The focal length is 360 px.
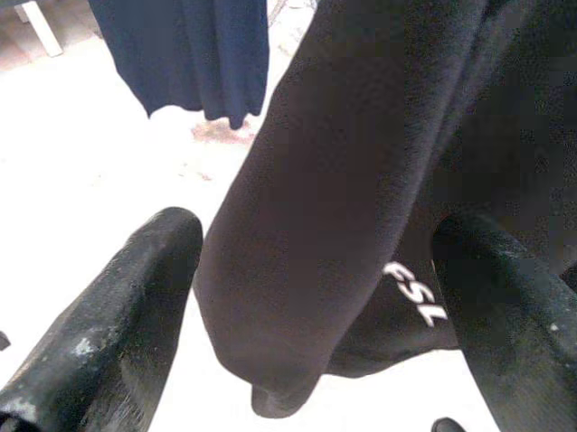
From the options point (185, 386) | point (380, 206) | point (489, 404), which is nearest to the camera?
point (489, 404)

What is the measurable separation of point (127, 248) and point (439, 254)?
0.248 feet

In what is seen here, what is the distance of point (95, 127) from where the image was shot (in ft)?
3.288

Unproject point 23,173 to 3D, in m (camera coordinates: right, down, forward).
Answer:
(-0.684, -0.111, 0.924)

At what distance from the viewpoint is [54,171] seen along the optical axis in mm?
929

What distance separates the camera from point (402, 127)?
8.7cm

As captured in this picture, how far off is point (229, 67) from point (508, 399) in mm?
794

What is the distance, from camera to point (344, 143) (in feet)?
0.292

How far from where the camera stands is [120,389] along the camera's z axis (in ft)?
0.189

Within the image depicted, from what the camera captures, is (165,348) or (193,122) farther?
(193,122)

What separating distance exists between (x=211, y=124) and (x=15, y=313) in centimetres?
64.2

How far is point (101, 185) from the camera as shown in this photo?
2.983 ft

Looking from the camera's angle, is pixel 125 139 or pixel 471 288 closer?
pixel 471 288

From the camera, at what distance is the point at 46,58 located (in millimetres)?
1144

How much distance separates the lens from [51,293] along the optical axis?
775mm

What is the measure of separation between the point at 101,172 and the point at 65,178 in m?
0.090

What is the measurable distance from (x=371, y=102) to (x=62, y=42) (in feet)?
4.733

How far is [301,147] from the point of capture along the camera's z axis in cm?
9.6

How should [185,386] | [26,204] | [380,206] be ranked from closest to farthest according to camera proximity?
1. [380,206]
2. [185,386]
3. [26,204]

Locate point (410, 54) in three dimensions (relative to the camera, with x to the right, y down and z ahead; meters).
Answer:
(0.028, -0.037, 0.081)

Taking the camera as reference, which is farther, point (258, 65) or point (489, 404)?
point (258, 65)

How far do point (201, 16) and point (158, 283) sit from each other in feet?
2.429

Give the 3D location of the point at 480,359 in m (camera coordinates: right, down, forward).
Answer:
(0.042, 0.031, 0.078)
